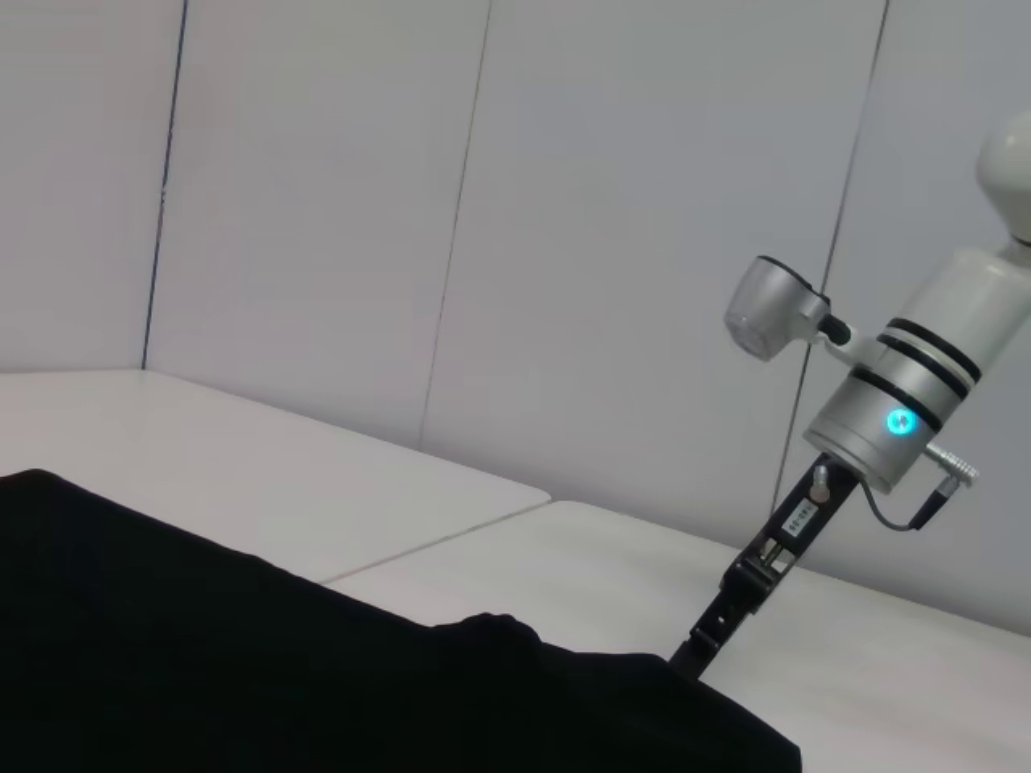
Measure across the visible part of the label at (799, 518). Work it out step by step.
Real size ~ 2.0 cm
Edges: (788, 533), (811, 502)
Size in the image = sqrt((811 - 788)**2 + (533 - 502)**2) = 39 px
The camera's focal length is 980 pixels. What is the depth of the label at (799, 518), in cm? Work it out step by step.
Distance = focal length * real size / size in the image = 980 * 2.0 / 39 = 50.3 cm
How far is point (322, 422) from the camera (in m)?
1.06
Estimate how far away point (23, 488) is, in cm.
68.6
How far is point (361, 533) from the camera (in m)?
0.72
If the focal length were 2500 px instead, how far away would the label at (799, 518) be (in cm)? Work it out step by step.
Distance = focal length * real size / size in the image = 2500 * 2.0 / 39 = 128.2 cm
